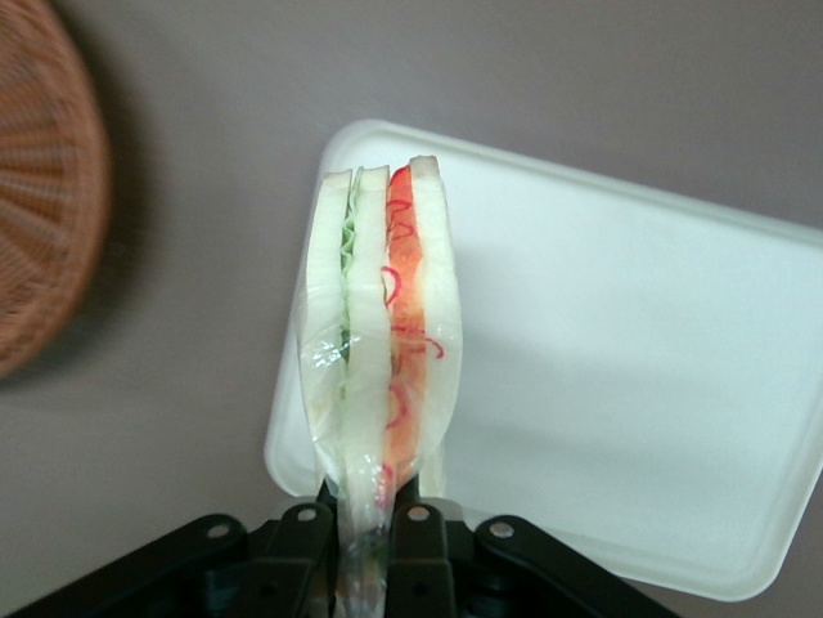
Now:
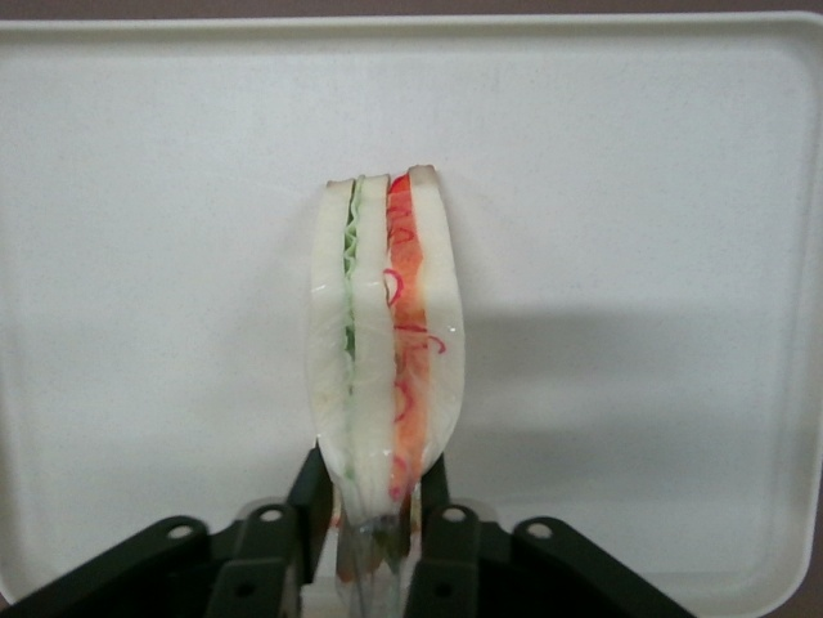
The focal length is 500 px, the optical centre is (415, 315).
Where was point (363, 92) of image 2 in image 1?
[591, 215]
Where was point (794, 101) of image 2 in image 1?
out of view
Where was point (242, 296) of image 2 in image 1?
[476, 317]
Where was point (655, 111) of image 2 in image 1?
[763, 273]
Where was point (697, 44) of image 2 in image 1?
[800, 241]
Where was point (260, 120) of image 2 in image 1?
[523, 215]
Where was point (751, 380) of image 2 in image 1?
[775, 451]
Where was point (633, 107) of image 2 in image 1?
[750, 267]
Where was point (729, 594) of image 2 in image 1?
[722, 584]
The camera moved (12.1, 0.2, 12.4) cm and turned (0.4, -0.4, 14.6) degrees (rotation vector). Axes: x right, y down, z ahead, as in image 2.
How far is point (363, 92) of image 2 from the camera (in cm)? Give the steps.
Match in image 1: (591, 215)
Lens distortion: small
With the camera's turn undone = (591, 215) rotated by (-0.4, 0.4, -14.6) degrees = (564, 177)
Shift in x = 564 − 363 = 201 px
Pixels from centre = 564 − 415 = 149 px
Depth = (focal length × move right − pixels from centre × move ahead) / shift = (500 × 12.1 − 149 × 12.4) / 201 = (6050 − 1847.6) / 201 = 4202.4 / 201 = 20.9 cm
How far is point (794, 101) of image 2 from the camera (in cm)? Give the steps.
Match in image 1: out of view, so can't triangulate
Estimated depth ≈ 20.8 cm
